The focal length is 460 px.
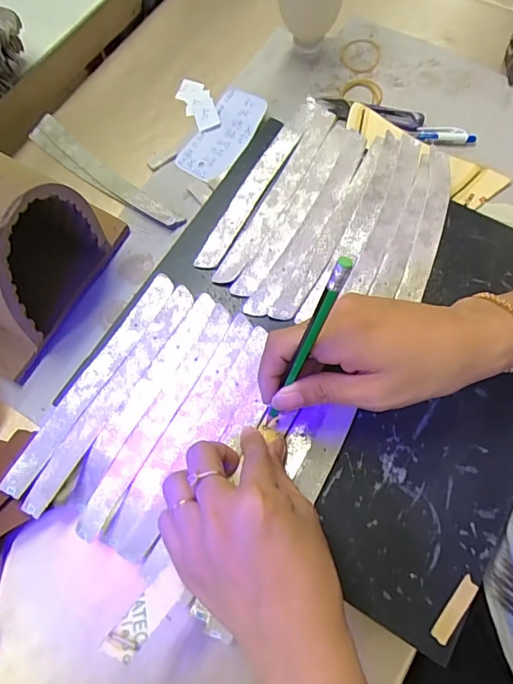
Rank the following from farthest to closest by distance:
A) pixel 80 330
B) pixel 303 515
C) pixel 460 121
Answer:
pixel 460 121 > pixel 80 330 > pixel 303 515

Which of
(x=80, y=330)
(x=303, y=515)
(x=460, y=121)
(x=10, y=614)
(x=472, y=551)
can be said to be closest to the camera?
(x=303, y=515)

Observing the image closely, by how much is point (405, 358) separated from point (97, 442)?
21.4cm

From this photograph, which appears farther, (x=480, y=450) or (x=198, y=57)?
(x=198, y=57)

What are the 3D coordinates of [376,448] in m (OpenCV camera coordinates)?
(0.082, 0.073, 0.312)

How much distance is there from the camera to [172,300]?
347 millimetres

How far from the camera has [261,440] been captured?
0.290m

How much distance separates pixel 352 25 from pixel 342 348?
0.431 metres

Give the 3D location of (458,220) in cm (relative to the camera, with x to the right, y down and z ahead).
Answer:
(16.2, -9.8, 36.6)

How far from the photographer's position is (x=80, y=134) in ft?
1.492

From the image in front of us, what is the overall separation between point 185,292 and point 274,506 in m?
0.181

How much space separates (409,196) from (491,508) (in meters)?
0.242

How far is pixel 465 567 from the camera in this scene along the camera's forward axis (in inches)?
11.33

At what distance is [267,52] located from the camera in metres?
0.488

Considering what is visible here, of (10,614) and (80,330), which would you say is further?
(80,330)

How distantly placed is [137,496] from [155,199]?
0.870 ft

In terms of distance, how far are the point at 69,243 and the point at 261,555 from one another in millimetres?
304

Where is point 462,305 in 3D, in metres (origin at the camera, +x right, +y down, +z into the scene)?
(0.124, -0.022, 0.274)

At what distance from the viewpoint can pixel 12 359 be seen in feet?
1.214

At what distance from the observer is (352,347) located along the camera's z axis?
9.65 inches

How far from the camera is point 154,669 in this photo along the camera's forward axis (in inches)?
12.27

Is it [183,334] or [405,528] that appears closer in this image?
[405,528]

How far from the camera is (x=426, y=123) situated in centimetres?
44.4
